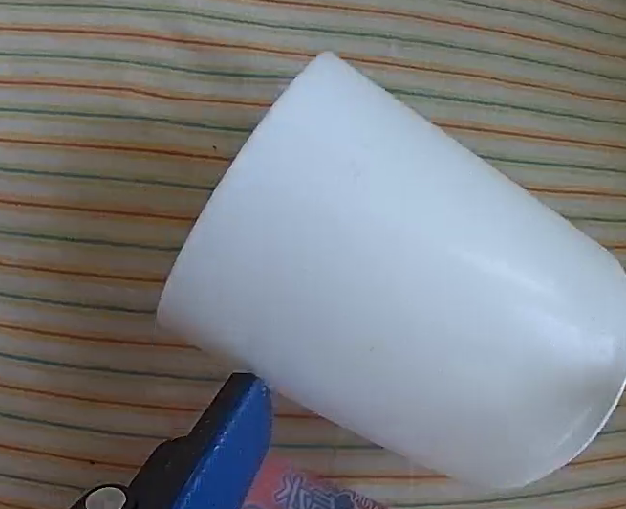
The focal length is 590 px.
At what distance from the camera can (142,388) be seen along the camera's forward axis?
163mm

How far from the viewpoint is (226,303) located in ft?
0.349

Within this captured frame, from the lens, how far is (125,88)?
170 millimetres

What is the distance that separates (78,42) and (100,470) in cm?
12.8

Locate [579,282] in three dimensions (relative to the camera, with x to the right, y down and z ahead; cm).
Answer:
(5.3, 0.6, 11.0)

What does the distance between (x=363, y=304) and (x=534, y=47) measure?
0.431ft

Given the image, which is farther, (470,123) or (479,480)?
(470,123)

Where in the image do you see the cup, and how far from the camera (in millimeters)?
(401, 283), 102 millimeters

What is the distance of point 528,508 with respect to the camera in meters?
0.168

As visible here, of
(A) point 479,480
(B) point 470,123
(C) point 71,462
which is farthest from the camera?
(B) point 470,123

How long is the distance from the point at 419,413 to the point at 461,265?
0.031m

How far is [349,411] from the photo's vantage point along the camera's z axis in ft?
0.379

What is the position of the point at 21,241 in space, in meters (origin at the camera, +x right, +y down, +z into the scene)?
(-0.090, -0.003, 0.164)

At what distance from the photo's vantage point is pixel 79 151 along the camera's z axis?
0.167 m

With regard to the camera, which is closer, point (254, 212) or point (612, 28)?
point (254, 212)

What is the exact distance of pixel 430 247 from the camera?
0.337 feet

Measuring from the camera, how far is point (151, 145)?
16.9cm

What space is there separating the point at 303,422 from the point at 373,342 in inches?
2.81
